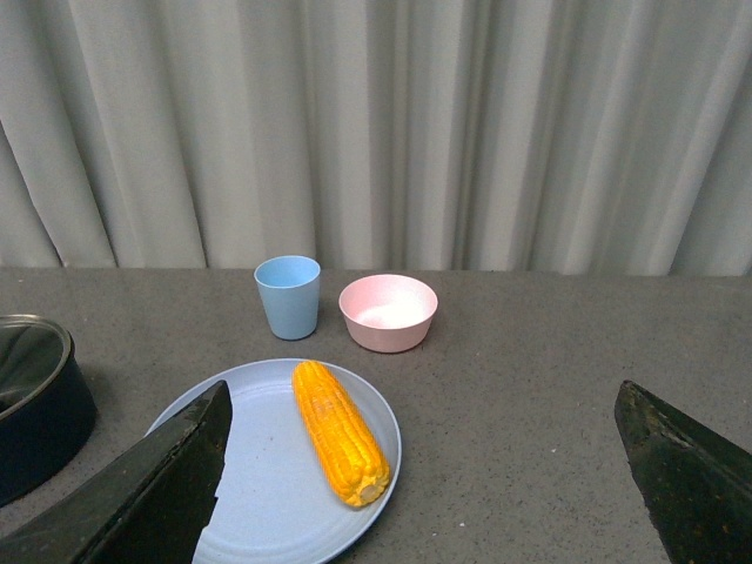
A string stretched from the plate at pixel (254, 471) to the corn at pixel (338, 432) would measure 89mm.
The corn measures 48mm across.
